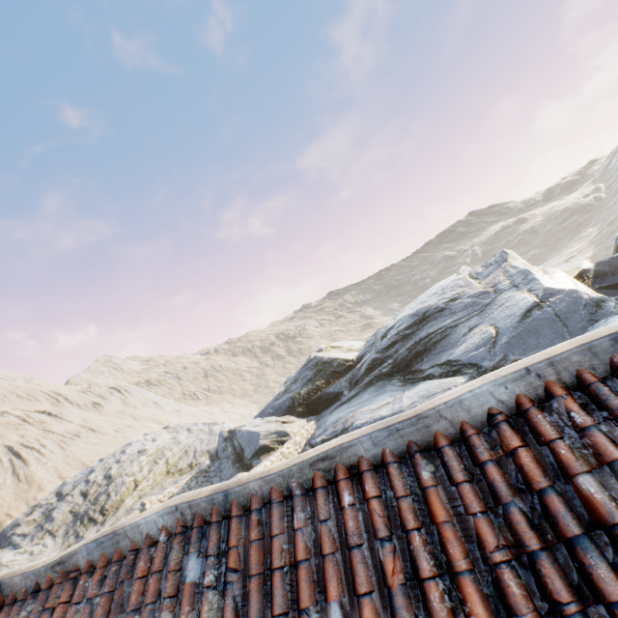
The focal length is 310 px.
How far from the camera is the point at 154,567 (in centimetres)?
244

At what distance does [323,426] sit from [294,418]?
11.7ft

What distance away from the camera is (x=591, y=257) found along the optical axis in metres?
65.8

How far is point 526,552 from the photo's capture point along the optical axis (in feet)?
5.01

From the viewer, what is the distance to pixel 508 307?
13742 mm

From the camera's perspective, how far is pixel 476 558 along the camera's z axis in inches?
64.1

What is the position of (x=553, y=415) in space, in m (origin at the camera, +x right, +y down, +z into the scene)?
(1.46, 0.64, 1.84)

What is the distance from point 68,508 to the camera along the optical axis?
22297 millimetres

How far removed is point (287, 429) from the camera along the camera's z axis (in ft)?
59.0

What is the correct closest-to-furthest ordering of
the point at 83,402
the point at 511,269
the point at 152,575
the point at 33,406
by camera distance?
the point at 152,575 → the point at 511,269 → the point at 33,406 → the point at 83,402

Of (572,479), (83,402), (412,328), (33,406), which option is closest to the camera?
(572,479)

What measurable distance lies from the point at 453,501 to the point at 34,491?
187ft

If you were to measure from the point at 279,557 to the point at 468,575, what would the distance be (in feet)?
3.80

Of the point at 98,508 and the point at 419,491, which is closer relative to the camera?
the point at 419,491

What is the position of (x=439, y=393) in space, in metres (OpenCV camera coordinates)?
(5.03, 3.25, 11.88)

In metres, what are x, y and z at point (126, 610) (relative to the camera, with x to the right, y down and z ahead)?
(-1.42, 2.34, 2.39)

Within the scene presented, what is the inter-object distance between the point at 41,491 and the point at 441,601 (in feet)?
186

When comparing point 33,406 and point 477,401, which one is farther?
point 33,406

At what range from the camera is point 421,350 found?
16891 millimetres

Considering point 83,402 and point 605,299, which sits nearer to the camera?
point 605,299

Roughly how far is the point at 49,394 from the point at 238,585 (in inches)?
3616

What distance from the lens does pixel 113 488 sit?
22734mm

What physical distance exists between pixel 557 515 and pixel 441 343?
15.5 meters
